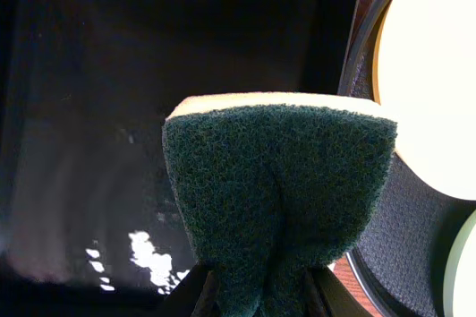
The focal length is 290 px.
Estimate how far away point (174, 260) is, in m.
0.20
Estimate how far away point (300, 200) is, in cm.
7.7
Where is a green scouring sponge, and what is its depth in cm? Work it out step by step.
Pixel: (277, 156)
Edges: (179, 207), (371, 207)
Span in the image = 371 - 179 = 192 px
Physical span ~ 5.1 cm
Depth = focal length * physical span / span in the image = 290 * 5.1 / 192 = 7.7 cm
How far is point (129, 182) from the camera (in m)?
0.18
